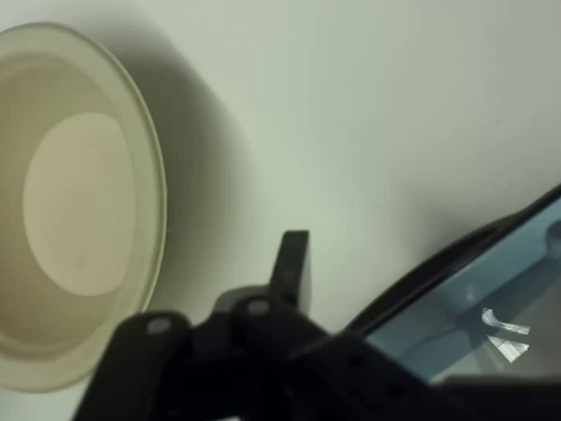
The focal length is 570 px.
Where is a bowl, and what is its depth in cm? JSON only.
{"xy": [40, 181], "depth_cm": 29.4}
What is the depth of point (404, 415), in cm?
8.0
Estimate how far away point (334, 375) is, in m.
0.089
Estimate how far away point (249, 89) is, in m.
0.244
